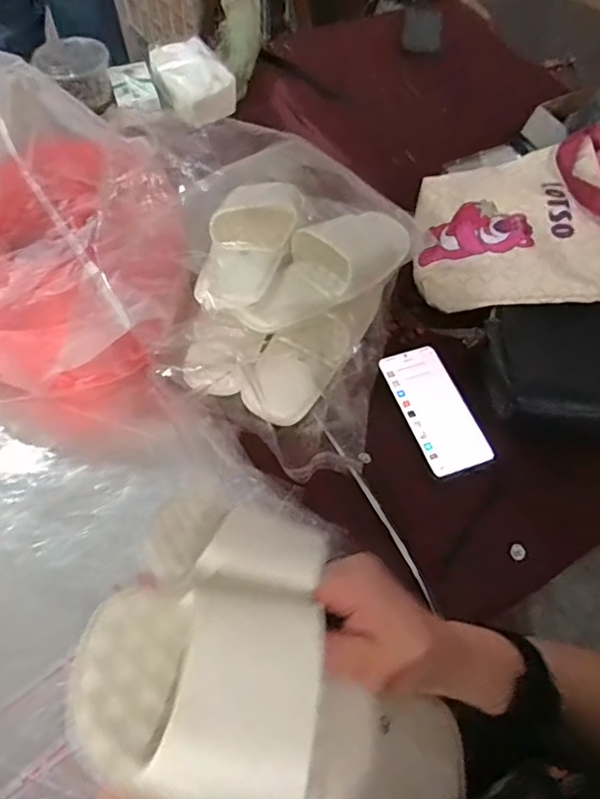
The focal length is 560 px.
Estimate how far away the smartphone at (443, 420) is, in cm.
61.7
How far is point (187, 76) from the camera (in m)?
0.868
